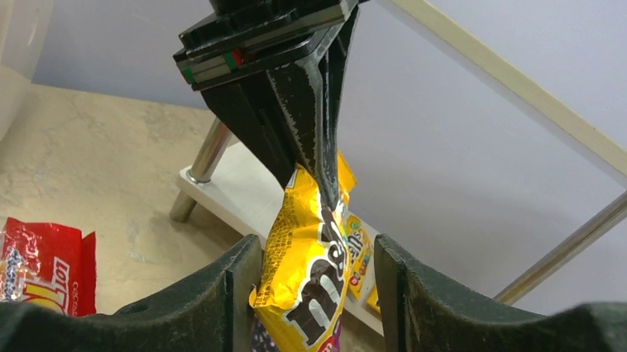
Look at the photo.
To tow the red bag at pixel [32, 268] further from the centre of the photo, which side of it should the rope be tied to, right or left? Answer: Left
Is it true that the part of the red bag at pixel [32, 268] is anywhere but the left half of the image? Answer: No
